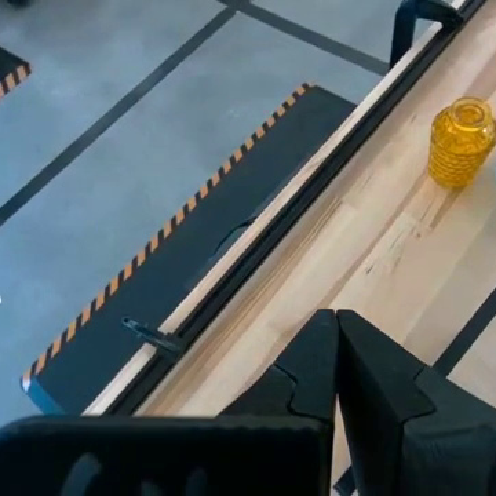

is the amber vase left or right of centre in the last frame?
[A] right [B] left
[A]
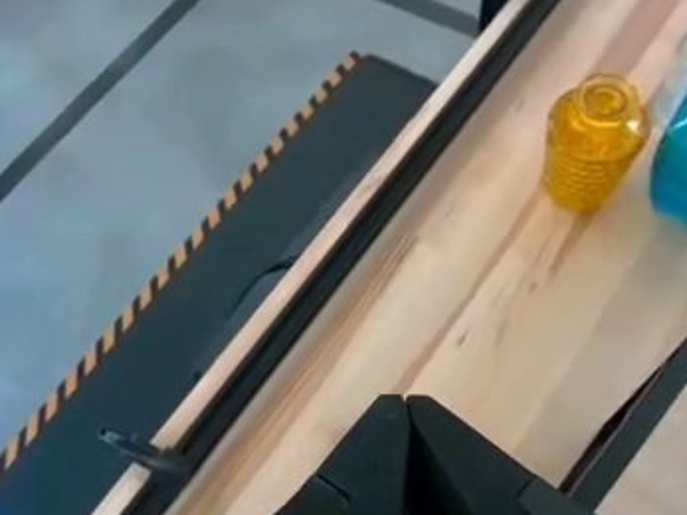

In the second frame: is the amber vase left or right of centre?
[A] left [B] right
[B]
